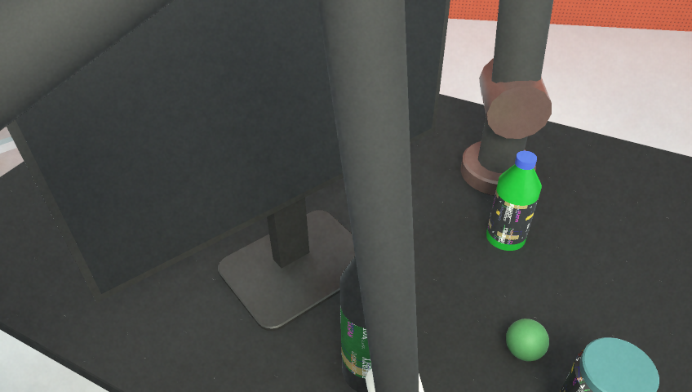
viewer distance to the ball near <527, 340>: 74cm
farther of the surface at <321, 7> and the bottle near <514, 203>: the bottle near <514, 203>
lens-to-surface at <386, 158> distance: 31cm
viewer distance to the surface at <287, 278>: 87cm
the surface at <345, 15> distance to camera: 26cm
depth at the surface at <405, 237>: 37cm
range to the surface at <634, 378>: 59cm
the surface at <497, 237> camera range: 91cm
